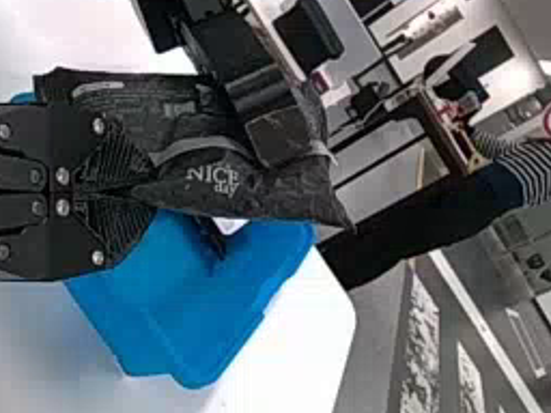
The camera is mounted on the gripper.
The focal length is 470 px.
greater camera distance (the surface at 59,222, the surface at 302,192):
the surface at 302,192
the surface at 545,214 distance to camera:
6.733 metres
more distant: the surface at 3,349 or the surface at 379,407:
the surface at 379,407
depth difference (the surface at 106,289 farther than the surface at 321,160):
0.115 metres
